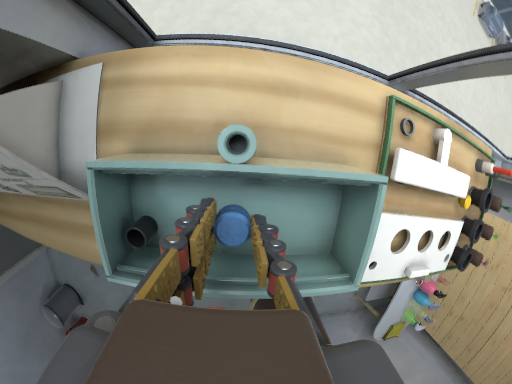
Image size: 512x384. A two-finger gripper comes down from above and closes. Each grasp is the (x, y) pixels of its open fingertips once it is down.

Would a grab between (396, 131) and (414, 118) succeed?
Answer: Yes

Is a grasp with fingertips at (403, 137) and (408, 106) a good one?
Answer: No

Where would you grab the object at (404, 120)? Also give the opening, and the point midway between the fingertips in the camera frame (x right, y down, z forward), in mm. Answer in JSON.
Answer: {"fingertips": [[397, 118], [414, 135]], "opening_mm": 43, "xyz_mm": [215, -92, 232]}

